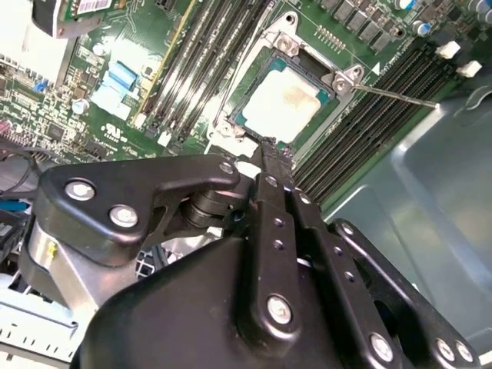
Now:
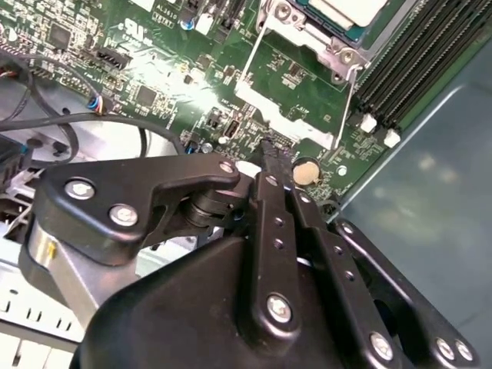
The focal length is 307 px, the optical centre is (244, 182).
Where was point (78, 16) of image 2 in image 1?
[70, 120]
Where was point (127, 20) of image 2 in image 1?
[107, 124]
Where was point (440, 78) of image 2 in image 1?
[352, 176]
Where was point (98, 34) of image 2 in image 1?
[85, 132]
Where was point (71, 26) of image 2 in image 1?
[64, 126]
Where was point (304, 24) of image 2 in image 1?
[243, 137]
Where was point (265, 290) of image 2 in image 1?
on the gripper
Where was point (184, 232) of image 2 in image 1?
on the gripper
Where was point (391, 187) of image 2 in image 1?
hidden
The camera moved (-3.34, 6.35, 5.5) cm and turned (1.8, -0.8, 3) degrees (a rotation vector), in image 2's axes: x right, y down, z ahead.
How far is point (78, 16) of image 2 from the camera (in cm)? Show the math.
In image 1: (70, 120)
Lens distortion: small
With the camera's turn undone = (70, 120) rotated by (-1.8, 0.8, -3) degrees = (74, 139)
Parallax in y = 139 - 16 = 123 px
Pixels from centre = 139 - 182 = -43 px
Depth = (focal length * move down - pixels from centre * move ahead) / parallax = (307 * 6.35 - (-43) * 5.5) / 123 = (1949.45 - (-236.5)) / 123 = 2185.95 / 123 = 17.8 cm
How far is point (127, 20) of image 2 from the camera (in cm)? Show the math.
In image 1: (107, 124)
Lens distortion: small
With the camera's turn undone = (107, 124) rotated by (-1.8, 0.8, -3) degrees = (110, 141)
Parallax in y = 141 - 20 = 121 px
Pixels from centre = 141 - 182 = -41 px
Depth = (focal length * move down - pixels from centre * move ahead) / parallax = (307 * 6.35 - (-41) * 5.5) / 121 = (1949.45 - (-225.5)) / 121 = 2174.95 / 121 = 18.0 cm
